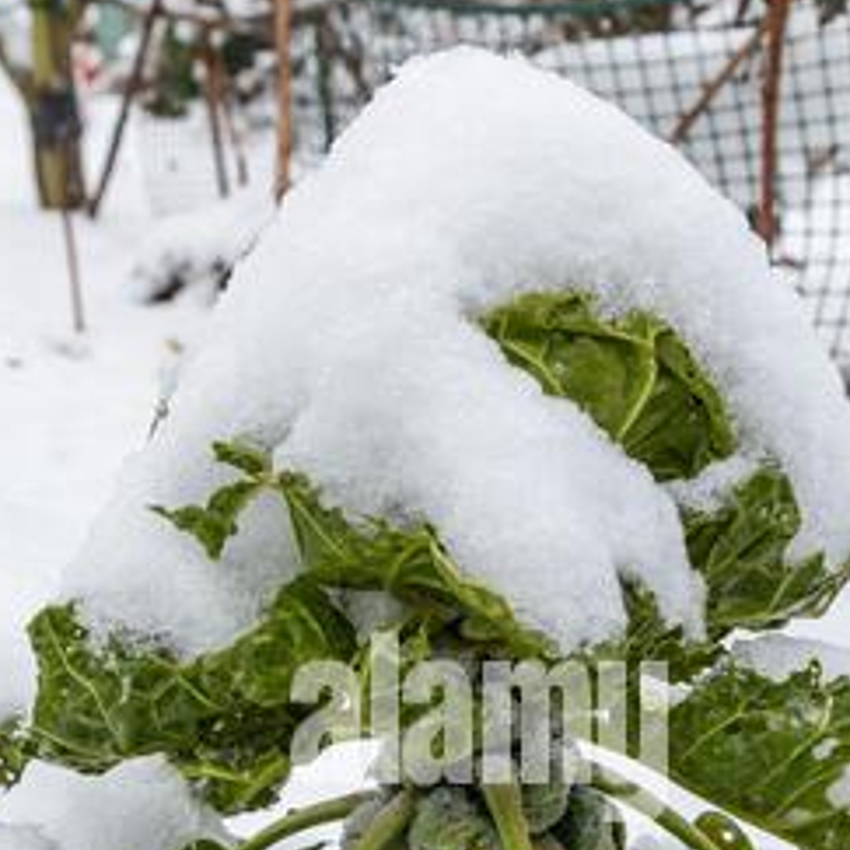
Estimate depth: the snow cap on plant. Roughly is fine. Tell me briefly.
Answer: Roughly 42 in.
